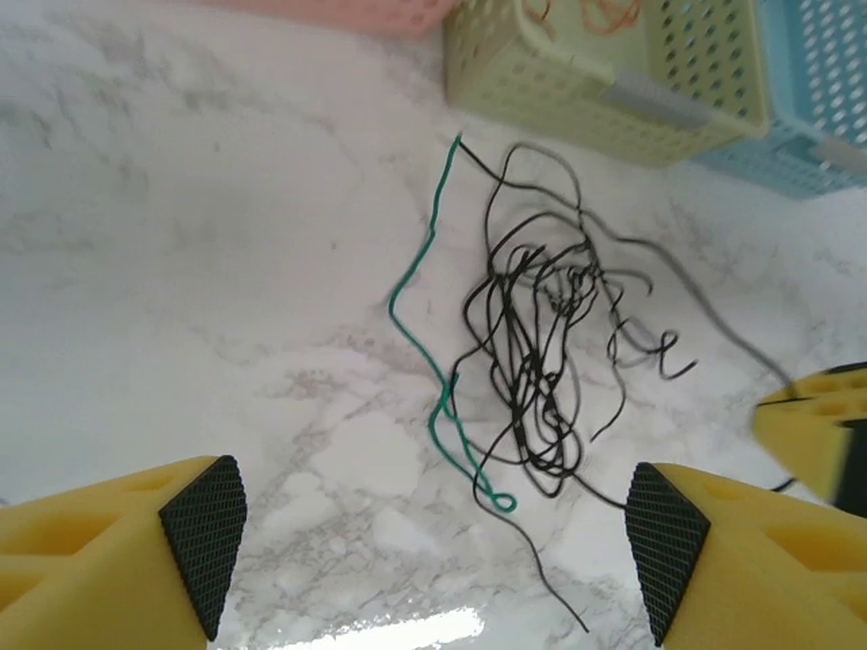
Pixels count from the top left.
**0.5 metres forward along the gripper axis — would that still leave it short of the pale green basket at pixel x=664, y=91? (yes/no)**
no

**how far left-right is the pale green basket at pixel x=664, y=91 relative to the hand
Report lengths in metres. Round it.**
right: 0.12

**From the hand camera, give the pale green basket at pixel x=664, y=91's vertical offset from the gripper centerline. Report lengths in metres. Round it.**
up: 0.04

